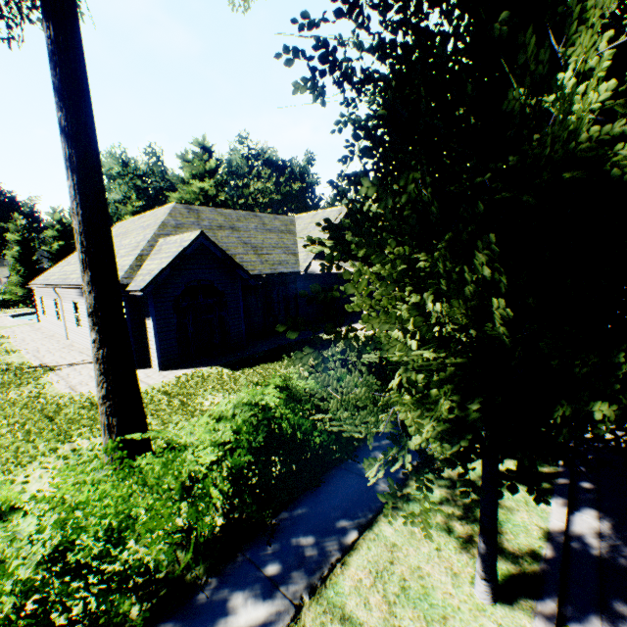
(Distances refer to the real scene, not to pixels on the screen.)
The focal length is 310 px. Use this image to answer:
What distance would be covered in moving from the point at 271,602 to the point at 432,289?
12.6ft

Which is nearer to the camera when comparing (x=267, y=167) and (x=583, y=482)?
(x=583, y=482)

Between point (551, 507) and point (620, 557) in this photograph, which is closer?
point (620, 557)

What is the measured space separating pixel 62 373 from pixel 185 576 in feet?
40.2

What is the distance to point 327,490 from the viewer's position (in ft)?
17.1

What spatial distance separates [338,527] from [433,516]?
1394mm

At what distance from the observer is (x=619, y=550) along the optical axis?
4023mm

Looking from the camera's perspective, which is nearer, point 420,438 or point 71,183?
point 420,438

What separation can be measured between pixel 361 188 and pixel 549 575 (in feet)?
15.8

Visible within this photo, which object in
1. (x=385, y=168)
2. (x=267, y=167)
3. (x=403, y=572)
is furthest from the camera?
(x=267, y=167)

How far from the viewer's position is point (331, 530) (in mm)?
4418

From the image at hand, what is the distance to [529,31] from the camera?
1.06 metres

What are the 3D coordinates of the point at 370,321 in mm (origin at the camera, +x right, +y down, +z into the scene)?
(355, 52, 1941)

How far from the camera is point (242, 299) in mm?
16359

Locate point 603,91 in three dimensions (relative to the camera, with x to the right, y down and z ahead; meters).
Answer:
(1.40, -1.07, 1.51)

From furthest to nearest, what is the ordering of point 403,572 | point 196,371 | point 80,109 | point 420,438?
point 196,371
point 80,109
point 403,572
point 420,438

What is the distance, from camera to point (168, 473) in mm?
3330

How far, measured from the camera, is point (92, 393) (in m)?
10.3

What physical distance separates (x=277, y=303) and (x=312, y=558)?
49.0 ft

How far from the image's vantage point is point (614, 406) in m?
1.42

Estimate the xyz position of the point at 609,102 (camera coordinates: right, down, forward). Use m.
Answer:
(1.61, -1.14, 1.70)

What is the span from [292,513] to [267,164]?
275 ft

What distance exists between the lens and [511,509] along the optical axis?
181 inches
